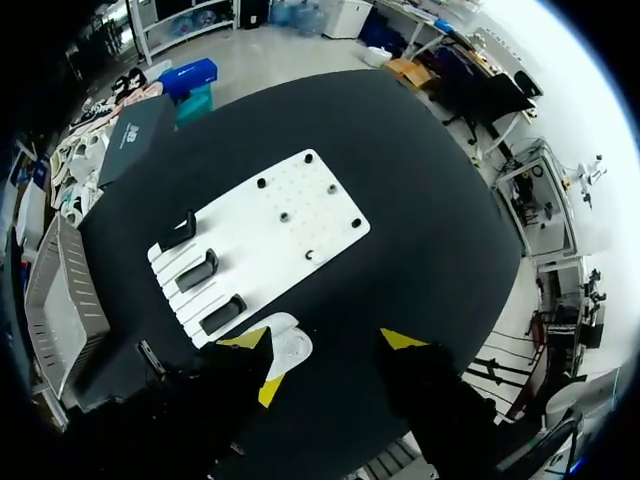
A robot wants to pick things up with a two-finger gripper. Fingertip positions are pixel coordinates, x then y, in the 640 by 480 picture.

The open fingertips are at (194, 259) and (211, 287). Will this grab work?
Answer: Yes

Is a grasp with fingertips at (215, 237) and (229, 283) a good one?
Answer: Yes

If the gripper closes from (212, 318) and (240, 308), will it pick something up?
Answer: No

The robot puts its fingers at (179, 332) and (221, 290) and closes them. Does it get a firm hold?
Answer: No

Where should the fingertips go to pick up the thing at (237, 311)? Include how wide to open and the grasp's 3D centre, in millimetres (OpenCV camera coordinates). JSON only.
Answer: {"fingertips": [[217, 299], [236, 327]], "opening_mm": 43, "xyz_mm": [-122, 78, 236]}

